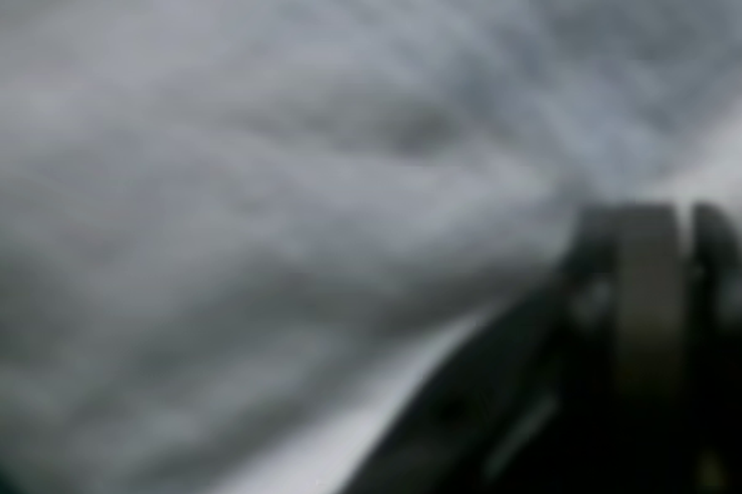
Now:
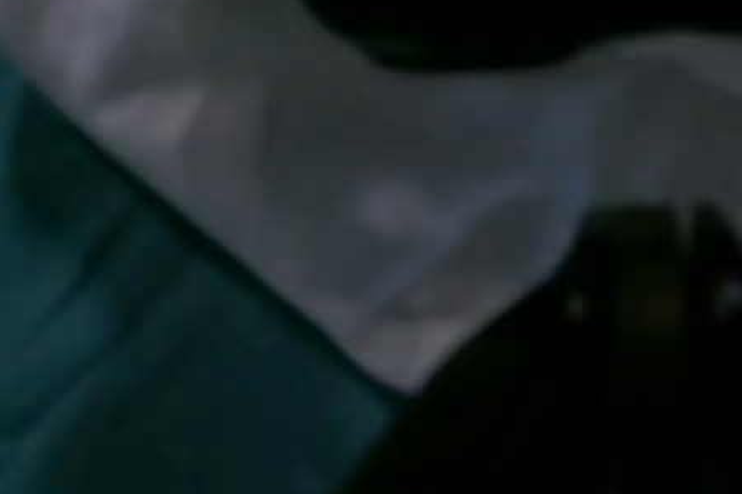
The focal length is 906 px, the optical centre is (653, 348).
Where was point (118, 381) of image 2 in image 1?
out of view
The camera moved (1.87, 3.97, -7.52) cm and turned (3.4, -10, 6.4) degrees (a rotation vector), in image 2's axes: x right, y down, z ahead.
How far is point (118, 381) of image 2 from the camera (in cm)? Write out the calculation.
Same point in image 1: out of view, so can't triangulate
Depth by eye ≈ 19.5 cm
